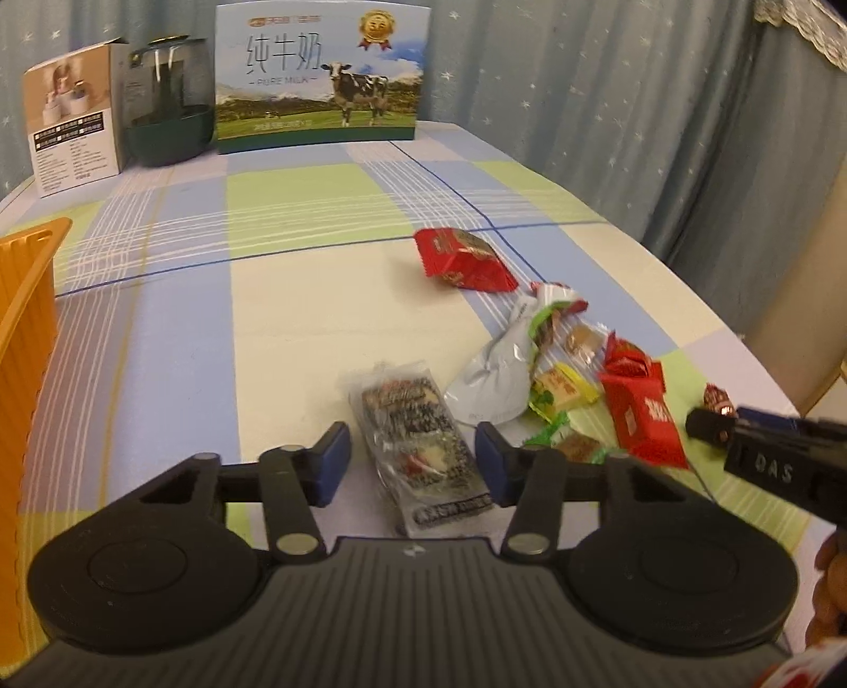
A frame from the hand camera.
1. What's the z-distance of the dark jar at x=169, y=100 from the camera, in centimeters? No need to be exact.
35
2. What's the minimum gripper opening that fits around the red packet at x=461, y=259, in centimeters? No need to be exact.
4
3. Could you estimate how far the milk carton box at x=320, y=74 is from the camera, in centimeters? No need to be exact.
41
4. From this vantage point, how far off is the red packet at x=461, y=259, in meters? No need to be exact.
0.24
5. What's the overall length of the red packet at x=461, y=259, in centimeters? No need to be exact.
6
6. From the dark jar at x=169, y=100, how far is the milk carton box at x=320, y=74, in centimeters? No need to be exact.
19
